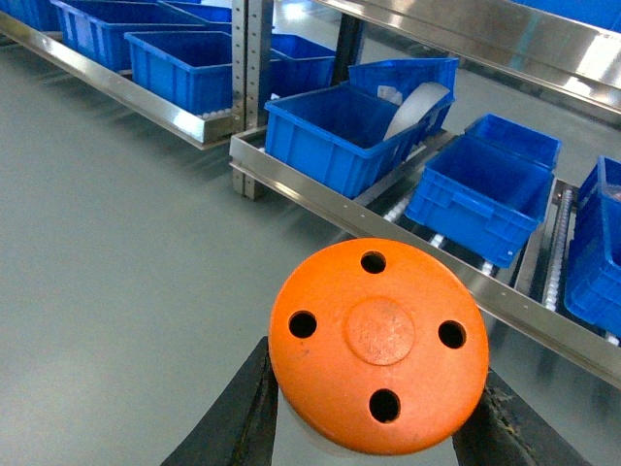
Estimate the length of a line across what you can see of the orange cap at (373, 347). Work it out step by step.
Physical span ≈ 4.1 cm
Edge pixels: (270, 347), (486, 347)
Apparent span = 486 − 270 = 216 px
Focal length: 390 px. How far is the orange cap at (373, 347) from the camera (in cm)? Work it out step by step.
Distance = focal length × physical span ÷ apparent span = 390 × 4.1 ÷ 216 = 7.4 cm
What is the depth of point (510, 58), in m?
0.69
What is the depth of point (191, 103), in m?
1.31
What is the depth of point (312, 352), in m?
0.07
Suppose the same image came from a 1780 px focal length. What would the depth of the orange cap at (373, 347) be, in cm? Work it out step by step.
Distance = focal length × physical span ÷ apparent span = 1780 × 4.1 ÷ 216 = 33.8 cm
